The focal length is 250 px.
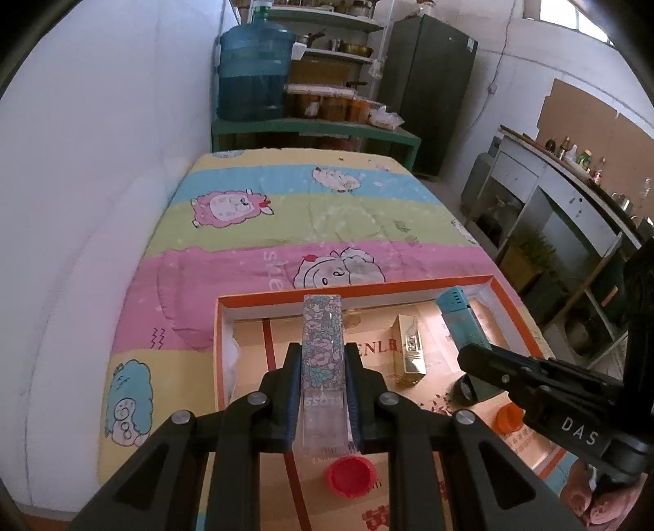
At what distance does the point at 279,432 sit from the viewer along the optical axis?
6.8cm

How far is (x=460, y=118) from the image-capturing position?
1636mm

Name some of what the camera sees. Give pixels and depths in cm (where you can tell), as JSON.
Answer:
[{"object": "orange-rimmed shallow box", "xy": [356, 289], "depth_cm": 21.2}, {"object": "striped cartoon sheet", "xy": [286, 212], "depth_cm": 33.3}, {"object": "blue water jug", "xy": [256, 73]}, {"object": "gold box", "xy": [411, 349], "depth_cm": 18.6}, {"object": "red cap", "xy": [350, 476], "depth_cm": 12.1}, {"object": "white wall", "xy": [102, 183]}]

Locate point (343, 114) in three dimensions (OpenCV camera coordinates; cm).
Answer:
(7.5, -66.0, 81.2)

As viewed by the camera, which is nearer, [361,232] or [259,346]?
[259,346]

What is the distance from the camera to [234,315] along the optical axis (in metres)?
0.197

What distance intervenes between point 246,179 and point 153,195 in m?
0.166

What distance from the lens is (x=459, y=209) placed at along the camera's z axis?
1667mm

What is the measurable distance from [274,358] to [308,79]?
1004 mm

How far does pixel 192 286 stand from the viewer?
22.4 centimetres

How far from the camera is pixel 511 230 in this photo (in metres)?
1.058

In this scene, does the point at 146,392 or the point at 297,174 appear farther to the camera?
the point at 297,174

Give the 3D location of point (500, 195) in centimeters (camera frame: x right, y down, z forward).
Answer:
(105.5, -53.3, 115.3)

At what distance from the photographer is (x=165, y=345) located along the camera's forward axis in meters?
0.178

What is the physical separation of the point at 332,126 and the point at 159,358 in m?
0.889

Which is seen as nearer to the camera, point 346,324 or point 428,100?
point 346,324

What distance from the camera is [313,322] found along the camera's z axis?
121 millimetres

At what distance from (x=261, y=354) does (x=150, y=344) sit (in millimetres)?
102
